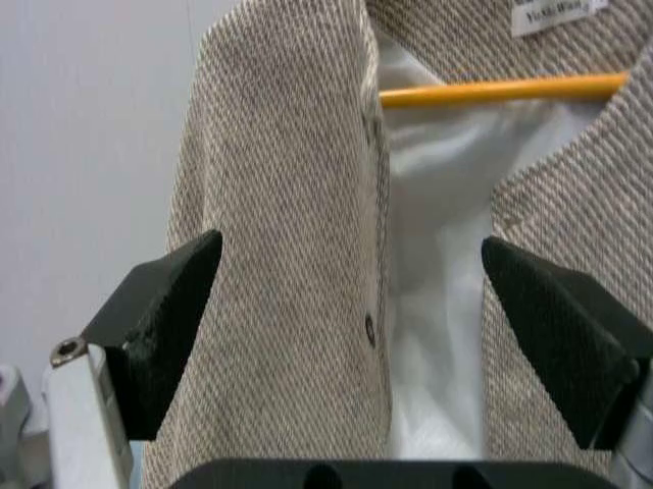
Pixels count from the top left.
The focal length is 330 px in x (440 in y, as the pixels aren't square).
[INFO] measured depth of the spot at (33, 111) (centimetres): 42.3
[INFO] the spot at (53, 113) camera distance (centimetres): 43.4
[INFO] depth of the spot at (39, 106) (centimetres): 42.5
